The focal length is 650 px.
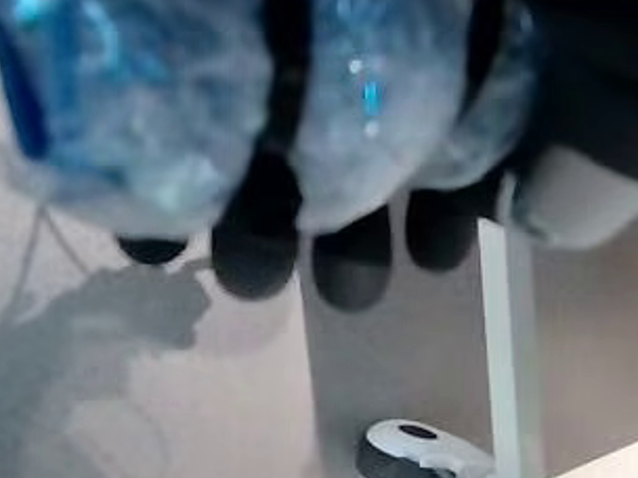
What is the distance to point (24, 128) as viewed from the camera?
0.067 m

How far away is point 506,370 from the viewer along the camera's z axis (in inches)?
21.35

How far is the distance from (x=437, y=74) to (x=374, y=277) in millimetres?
59

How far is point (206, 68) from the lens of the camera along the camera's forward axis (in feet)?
0.228

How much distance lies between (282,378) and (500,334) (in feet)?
0.756

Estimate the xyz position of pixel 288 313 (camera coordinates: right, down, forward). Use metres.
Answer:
(-0.031, 0.076, 0.655)

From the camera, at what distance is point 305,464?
0.673 metres

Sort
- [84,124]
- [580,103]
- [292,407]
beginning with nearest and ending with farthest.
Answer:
[84,124] → [580,103] → [292,407]

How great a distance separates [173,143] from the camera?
0.230ft

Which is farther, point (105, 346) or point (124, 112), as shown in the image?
point (105, 346)

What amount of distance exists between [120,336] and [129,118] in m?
0.548

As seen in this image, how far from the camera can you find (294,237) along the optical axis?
0.110 m

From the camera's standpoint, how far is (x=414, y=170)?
0.095 metres

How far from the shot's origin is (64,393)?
56.3 centimetres

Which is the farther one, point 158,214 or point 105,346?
point 105,346

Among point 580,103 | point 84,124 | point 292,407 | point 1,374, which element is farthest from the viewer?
point 292,407

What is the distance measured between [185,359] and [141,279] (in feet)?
0.281

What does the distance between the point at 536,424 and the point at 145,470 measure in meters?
0.358

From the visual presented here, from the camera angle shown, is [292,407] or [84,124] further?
[292,407]

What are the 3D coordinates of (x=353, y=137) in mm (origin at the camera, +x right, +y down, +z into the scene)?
(4, -12, 82)

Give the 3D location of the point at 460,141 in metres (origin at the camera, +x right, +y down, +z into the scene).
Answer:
(0.020, -0.014, 0.094)

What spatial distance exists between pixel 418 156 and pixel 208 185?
3.0 centimetres

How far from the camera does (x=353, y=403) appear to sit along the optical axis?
695 millimetres
